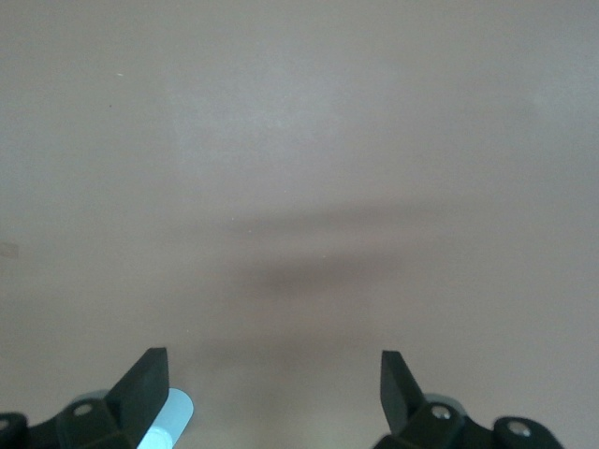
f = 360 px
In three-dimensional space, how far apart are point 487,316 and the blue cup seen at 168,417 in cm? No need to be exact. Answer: roughly 54 cm
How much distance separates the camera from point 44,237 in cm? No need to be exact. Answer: roughly 56 cm
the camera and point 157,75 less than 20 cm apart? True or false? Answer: false
